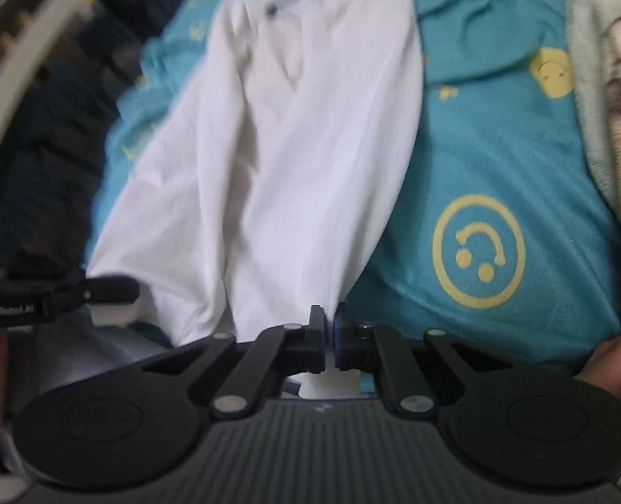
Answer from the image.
From this vantage point, how far off is pixel (502, 89)?
22.4 centimeters
what depth is pixel (290, 207) at
21.0 centimeters
farther from camera: pixel (122, 423) than pixel (203, 145)? Return a boolean.
false
what's the real distance pixel (322, 410) to pixel (203, 145)
27.0 centimeters
